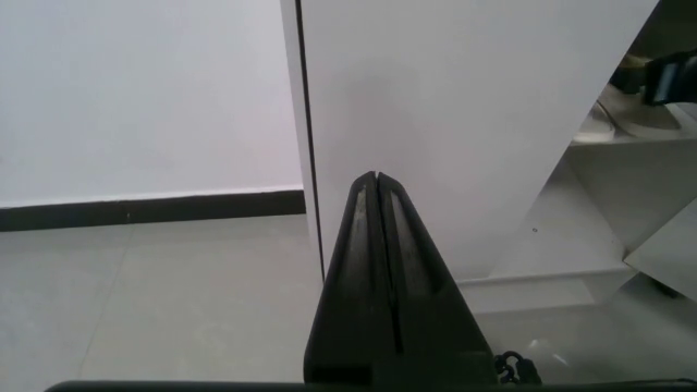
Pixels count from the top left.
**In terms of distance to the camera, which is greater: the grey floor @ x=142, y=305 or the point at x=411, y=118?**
The grey floor @ x=142, y=305 is further away.

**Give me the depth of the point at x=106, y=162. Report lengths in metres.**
About 0.551 metres.

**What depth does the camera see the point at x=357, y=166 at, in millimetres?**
I'd say 288 millimetres.

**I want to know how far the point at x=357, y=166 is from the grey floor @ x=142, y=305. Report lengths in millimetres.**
About 479 millimetres, straight-line.

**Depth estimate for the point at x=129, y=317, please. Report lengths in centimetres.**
It's 55.2 centimetres away.

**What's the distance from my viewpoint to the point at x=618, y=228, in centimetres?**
About 49.5 centimetres from the camera.

